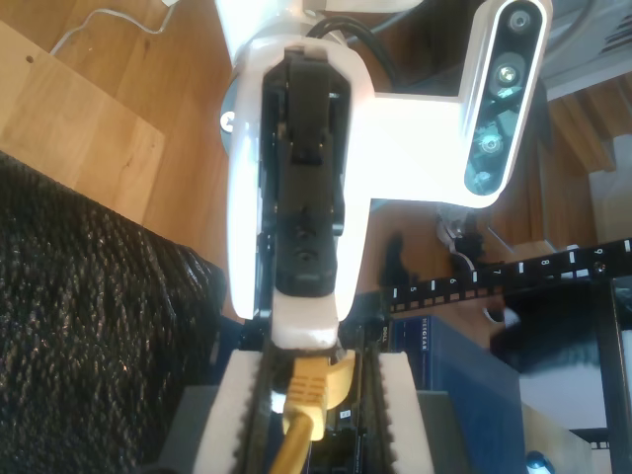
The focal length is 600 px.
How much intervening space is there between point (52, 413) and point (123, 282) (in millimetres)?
127

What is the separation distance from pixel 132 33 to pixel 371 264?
1213mm

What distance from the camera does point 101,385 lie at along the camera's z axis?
1.747 ft

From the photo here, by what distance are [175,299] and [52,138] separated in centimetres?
22.4

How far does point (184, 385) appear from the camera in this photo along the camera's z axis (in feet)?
1.979

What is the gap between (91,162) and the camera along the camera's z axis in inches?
26.90

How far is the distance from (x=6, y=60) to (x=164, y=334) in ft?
1.073

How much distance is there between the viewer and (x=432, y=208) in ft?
9.694

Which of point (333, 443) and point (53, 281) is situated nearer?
point (53, 281)

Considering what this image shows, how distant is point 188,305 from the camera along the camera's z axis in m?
0.622

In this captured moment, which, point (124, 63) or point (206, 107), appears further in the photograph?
point (206, 107)

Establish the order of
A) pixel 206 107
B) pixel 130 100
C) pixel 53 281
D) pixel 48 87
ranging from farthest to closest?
pixel 206 107
pixel 130 100
pixel 48 87
pixel 53 281

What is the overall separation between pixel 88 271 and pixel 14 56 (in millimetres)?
263

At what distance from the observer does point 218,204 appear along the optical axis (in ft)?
6.602

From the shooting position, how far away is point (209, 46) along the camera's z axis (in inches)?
84.37

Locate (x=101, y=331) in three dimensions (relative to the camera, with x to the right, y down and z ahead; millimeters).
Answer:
(-198, 86, 540)

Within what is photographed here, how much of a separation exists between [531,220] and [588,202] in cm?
104.8

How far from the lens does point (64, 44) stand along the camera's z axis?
5.497ft

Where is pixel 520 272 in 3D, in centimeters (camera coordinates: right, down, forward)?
(18.0, 3.4, 55.0)

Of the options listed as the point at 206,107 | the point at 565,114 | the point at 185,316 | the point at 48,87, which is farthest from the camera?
the point at 565,114

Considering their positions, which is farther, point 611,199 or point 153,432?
point 611,199

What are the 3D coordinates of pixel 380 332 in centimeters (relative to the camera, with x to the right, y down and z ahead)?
(5.7, 9.8, 60.1)

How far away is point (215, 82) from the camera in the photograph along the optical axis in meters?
2.128
